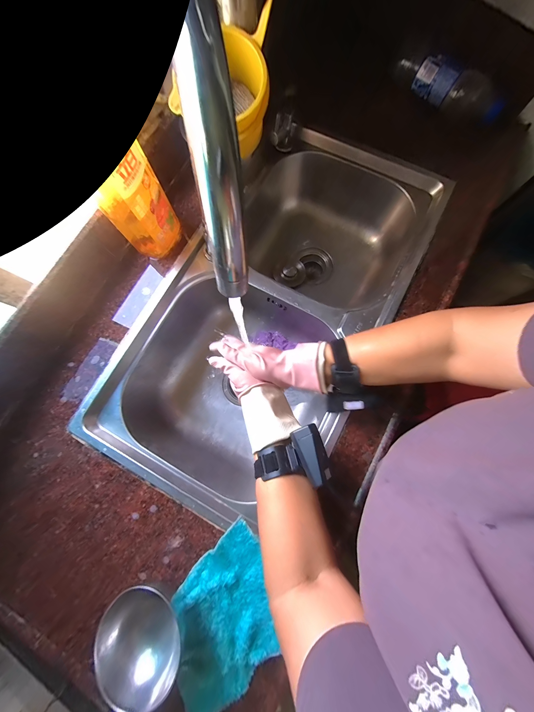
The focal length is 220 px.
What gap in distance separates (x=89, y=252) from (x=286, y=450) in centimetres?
43.7

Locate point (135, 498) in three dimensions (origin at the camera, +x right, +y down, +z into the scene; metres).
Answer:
(-0.205, 0.222, 0.350)

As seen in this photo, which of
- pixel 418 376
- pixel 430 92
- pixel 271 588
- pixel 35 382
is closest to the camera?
pixel 271 588

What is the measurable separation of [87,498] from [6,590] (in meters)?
0.16

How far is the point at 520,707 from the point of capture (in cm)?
9.5

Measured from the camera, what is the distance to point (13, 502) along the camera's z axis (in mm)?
350

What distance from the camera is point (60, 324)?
0.37m

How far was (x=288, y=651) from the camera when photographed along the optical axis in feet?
0.63

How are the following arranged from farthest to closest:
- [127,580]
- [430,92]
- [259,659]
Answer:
1. [430,92]
2. [127,580]
3. [259,659]

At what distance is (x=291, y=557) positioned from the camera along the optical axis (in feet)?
0.75

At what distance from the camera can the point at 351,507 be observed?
1.117 feet

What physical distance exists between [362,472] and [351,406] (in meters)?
0.11

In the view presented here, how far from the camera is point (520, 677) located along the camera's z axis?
97 millimetres

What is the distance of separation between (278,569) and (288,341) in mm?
414

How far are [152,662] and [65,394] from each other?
38.6 centimetres

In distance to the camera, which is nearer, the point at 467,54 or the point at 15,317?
the point at 15,317

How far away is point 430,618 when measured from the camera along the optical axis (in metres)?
0.13

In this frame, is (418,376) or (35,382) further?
(35,382)

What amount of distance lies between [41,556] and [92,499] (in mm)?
104

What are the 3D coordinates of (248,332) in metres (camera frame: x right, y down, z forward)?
(-0.047, -0.060, 0.566)

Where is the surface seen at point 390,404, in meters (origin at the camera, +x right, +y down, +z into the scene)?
(0.200, 0.079, 0.363)

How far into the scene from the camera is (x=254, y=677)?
30.5 centimetres

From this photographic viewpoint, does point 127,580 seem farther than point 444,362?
Yes
